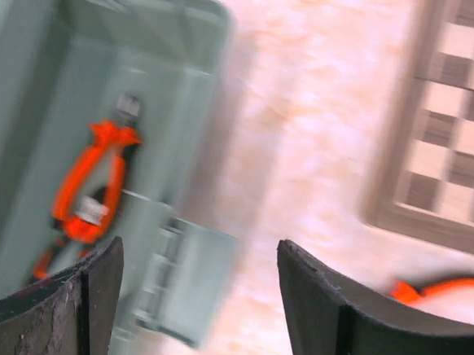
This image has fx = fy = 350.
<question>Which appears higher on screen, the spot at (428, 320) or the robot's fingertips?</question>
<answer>The robot's fingertips.</answer>
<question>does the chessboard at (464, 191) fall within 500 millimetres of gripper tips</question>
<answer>Yes.</answer>
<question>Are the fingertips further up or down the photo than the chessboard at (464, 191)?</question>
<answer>Down.</answer>
